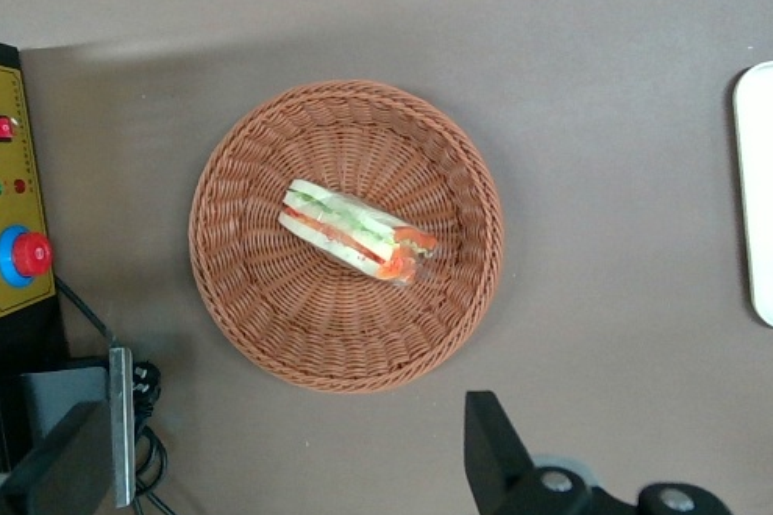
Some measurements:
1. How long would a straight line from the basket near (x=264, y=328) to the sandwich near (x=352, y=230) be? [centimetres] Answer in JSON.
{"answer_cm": 15.6}
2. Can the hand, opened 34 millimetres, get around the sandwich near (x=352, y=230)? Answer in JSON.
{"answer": false}
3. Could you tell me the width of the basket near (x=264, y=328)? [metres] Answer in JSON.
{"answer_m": 0.292}
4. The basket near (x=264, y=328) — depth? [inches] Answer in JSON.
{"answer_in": 23.5}
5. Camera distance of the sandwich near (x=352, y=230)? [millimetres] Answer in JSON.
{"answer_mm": 520}
